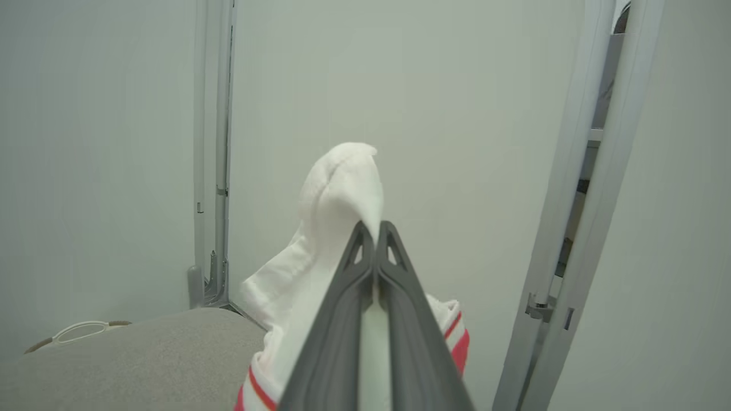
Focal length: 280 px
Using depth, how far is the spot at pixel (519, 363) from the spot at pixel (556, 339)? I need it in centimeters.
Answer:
The 3D distance between the spot at pixel (519, 363) and the spot at pixel (556, 339) comes to 7.7 centimetres.
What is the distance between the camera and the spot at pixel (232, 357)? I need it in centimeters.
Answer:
The camera depth at the spot at pixel (232, 357) is 44.4 centimetres.
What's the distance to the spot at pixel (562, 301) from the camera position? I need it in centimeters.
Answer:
By my estimate, the spot at pixel (562, 301) is 40.2 centimetres from the camera.
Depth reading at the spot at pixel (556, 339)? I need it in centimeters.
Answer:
The spot at pixel (556, 339) lies at roughly 40.8 centimetres from the camera.
